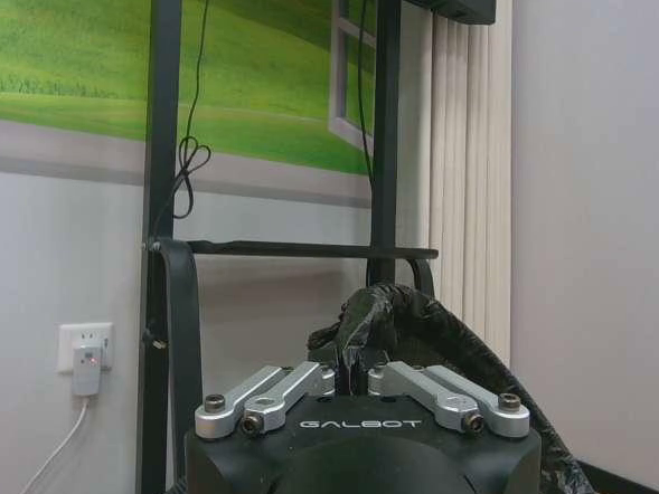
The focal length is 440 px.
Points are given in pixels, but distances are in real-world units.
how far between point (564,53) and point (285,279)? 959 mm
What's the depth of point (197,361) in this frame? 611 mm
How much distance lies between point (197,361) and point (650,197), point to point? 1059 mm
